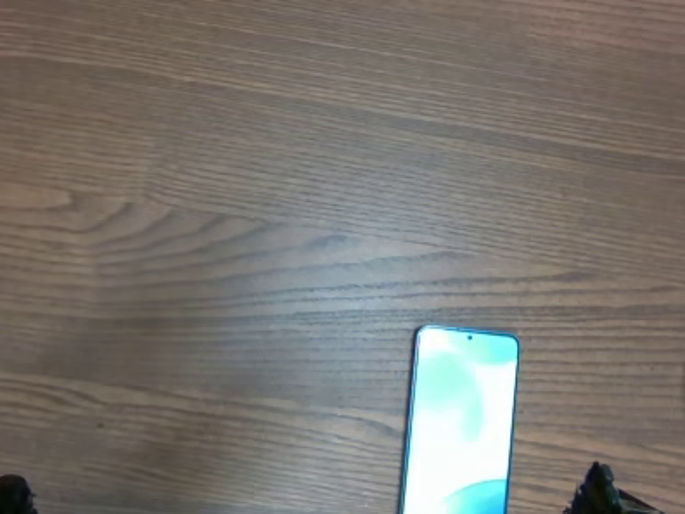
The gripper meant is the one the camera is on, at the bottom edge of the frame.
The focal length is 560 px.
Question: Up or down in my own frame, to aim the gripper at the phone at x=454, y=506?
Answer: Down.

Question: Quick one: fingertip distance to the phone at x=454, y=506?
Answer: 32.4 cm.

